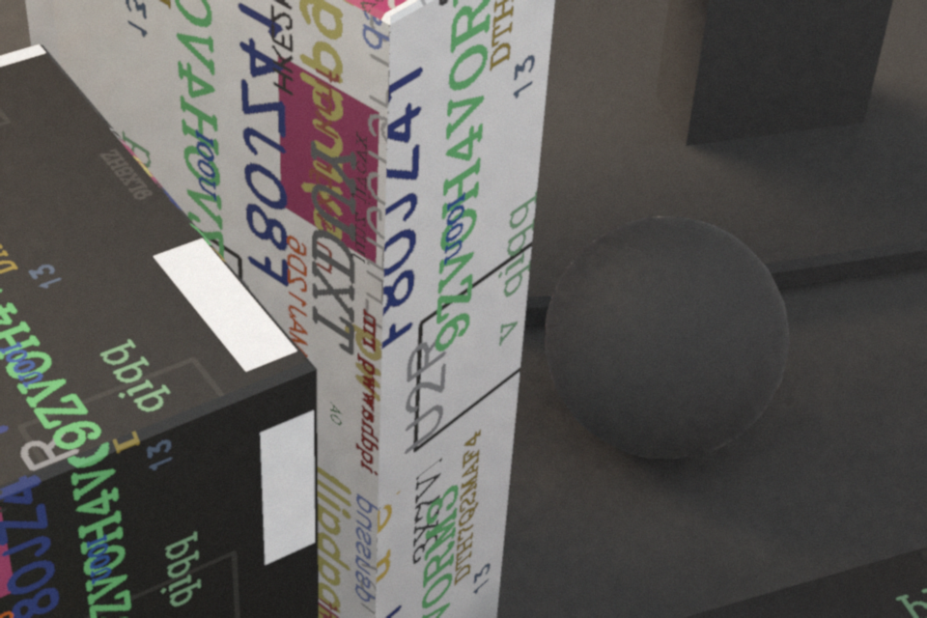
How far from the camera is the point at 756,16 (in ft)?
1.63

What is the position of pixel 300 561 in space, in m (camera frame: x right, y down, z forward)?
(-0.019, 0.029, 0.211)

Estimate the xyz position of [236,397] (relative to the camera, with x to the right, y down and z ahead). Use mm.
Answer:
(-23, 9, 189)

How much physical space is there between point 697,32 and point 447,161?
8.62 inches

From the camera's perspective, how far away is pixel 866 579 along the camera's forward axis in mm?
391

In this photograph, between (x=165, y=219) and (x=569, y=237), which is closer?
(x=165, y=219)

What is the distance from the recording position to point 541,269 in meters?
0.48

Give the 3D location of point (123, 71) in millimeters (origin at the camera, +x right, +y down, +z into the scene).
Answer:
(-59, -41, 321)

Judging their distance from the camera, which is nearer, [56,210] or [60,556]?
[60,556]

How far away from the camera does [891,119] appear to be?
0.53 m

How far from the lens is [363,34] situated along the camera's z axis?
27.1cm

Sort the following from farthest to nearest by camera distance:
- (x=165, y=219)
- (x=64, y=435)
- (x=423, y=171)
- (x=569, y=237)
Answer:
(x=569, y=237) → (x=423, y=171) → (x=165, y=219) → (x=64, y=435)

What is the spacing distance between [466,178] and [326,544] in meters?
0.09

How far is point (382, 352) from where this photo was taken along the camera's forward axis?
0.31m

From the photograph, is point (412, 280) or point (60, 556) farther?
point (412, 280)

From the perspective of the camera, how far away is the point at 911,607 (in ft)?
1.26

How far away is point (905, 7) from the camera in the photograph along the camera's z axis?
1.900 feet

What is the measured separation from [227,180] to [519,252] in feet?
0.18

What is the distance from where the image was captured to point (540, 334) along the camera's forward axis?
47.3 cm

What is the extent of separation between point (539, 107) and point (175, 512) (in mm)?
136

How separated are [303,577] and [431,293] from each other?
0.10 meters

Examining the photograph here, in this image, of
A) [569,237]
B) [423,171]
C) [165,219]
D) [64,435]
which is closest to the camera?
[64,435]

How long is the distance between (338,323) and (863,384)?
195mm
